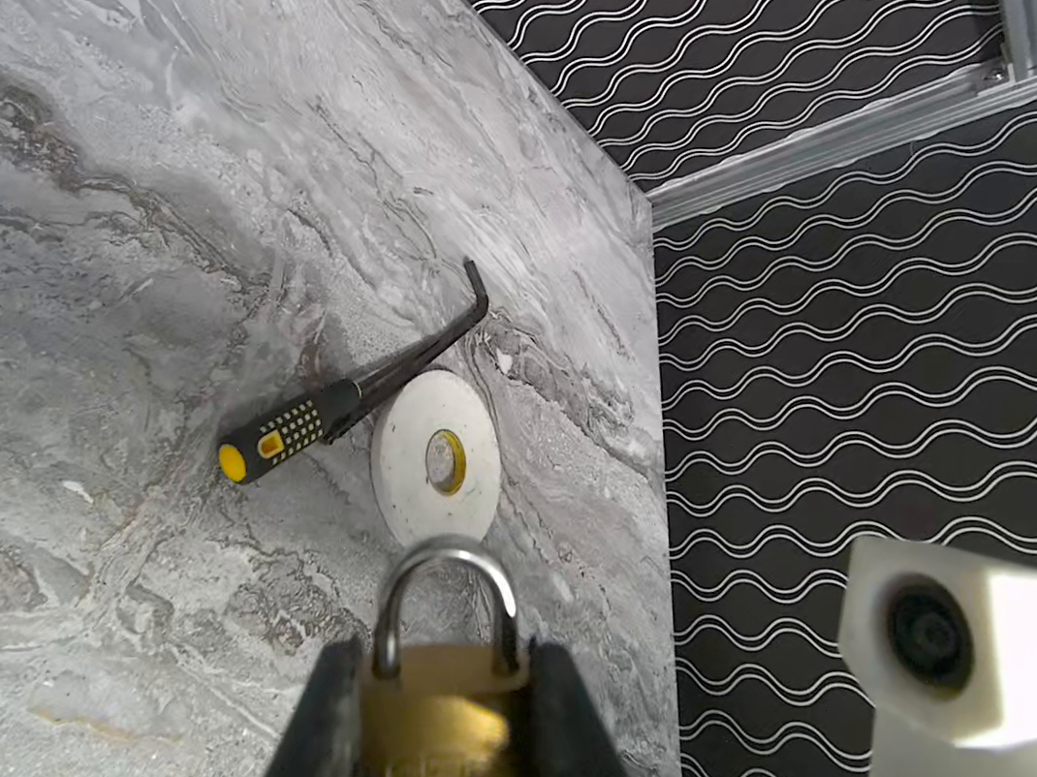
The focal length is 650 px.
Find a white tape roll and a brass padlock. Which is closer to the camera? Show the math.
White tape roll: at (437, 471), depth ≈ 44.8 cm
Brass padlock: at (443, 697), depth ≈ 8.1 cm
Comparison: 8.1 < 44.8
Closer to the camera: brass padlock
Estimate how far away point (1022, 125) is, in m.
0.647
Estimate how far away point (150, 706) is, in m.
0.286
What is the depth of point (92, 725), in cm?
26.8
